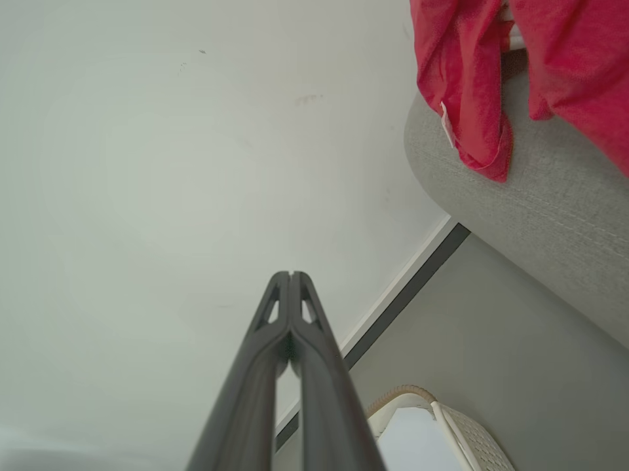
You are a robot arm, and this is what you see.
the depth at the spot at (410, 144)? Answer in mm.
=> 426 millimeters.
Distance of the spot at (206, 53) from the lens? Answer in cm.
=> 47.9 centimeters.
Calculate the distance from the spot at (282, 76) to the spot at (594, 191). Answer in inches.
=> 17.4 inches.
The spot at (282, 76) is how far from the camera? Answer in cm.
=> 50.9 centimeters.
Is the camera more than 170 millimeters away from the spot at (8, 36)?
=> Yes.
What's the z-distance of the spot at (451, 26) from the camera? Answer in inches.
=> 9.6 inches.
